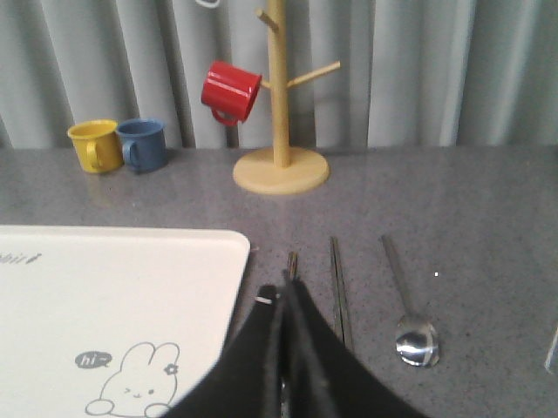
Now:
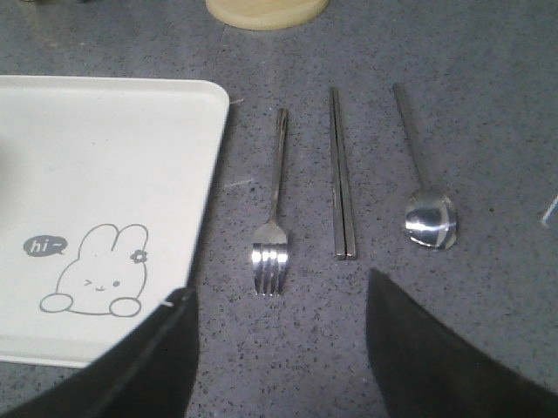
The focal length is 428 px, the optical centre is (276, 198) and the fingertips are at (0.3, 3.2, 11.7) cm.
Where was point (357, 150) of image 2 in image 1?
[353, 285]
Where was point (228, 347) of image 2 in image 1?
out of view
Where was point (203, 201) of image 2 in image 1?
[227, 324]
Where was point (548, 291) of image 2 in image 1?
[520, 402]
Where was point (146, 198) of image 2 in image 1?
[179, 322]
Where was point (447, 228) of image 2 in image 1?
[431, 349]
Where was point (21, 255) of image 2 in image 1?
[72, 367]
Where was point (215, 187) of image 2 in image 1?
[237, 313]
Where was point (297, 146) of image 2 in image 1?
[305, 281]
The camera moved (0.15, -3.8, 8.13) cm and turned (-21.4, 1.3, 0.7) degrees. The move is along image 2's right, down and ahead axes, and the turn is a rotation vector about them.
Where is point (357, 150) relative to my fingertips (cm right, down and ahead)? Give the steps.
In image 1: (353, 285)
Lens distortion: small
With the camera's turn undone = (353, 285) rotated by (21.4, -1.3, -0.7) degrees = (343, 122)
Disparity in y = 122 - 150 = -28 px
Pixels from centre = 122 - 198 = -76 px
Depth = (focal length * move down - pixels from centre * move ahead) / disparity = (428 * (-3.8) - (-76) * 8.13) / (-28) = (-1626.4 - (-617.88)) / (-28) = -1008.52 / (-28) = 36.0 cm
Right of the camera = (x - centre x) * depth / focal length = (357 - 276) * 36.0 / 428 = 6.8 cm
Down from the camera = (y - centre y) * depth / focal length = (150 - 198) * 36.0 / 428 = -4.0 cm
From the fingertips = (right, down, depth) - fingertips = (6.8, -4.0, 36.0) - (0.3, 3.2, 11.7) = (6.5, -7.2, 24.3) cm
If I closed now, would that point be between the fingertips? no
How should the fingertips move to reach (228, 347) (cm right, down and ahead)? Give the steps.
In image 1: out of view, so can't triangulate
Depth by eye ≈ 26.2 cm
Right of the camera = (x - centre x) * depth / focal length = (228 - 276) * 26.2 / 428 = -2.9 cm
Down from the camera = (y - centre y) * depth / focal length = (347 - 198) * 26.2 / 428 = 9.1 cm
From the fingertips = (right, down, depth) - fingertips = (-2.9, 9.1, 26.2) - (0.3, 3.2, 11.7) = (-3.2, 5.9, 14.5) cm
If I closed now, would that point be between the fingertips? no
